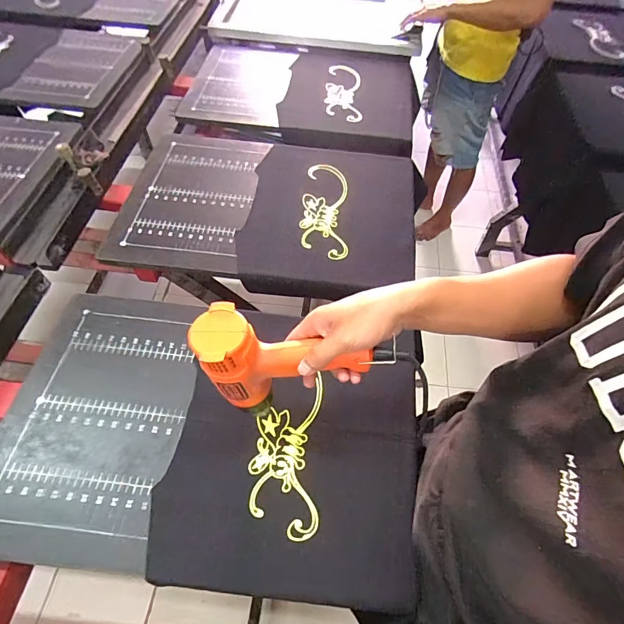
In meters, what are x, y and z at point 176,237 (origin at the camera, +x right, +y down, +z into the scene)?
(-0.268, -0.146, 0.805)

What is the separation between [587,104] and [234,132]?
1167 millimetres

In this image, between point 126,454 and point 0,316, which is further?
point 0,316

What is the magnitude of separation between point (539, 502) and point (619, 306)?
0.15 m

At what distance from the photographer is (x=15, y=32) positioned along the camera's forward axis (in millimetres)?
1373

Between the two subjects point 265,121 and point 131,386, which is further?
point 265,121

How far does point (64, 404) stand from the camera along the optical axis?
23.75 inches

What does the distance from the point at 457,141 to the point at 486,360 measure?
1.30 metres

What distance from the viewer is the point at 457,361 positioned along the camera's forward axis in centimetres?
62.9

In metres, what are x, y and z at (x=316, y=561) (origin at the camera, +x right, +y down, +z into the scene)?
(0.006, 0.316, 0.487)

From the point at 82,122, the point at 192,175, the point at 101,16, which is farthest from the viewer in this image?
the point at 101,16

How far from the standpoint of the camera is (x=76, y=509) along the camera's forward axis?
52.0 cm

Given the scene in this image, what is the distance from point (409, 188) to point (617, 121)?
2.873 ft

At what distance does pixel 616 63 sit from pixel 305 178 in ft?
4.21

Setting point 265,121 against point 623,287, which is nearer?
point 623,287

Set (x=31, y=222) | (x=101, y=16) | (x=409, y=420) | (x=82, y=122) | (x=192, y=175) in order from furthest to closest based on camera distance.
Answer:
(x=101, y=16) > (x=82, y=122) > (x=192, y=175) > (x=31, y=222) > (x=409, y=420)

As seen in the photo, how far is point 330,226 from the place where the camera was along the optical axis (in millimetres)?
831

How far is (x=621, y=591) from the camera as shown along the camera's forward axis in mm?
206

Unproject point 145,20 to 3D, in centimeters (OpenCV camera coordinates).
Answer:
(-57.2, -100.3, 142.9)

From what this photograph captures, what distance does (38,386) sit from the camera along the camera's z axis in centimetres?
61.7

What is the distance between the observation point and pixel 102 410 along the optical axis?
0.59 metres

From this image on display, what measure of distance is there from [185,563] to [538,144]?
1610 millimetres

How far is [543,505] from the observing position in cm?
28.1
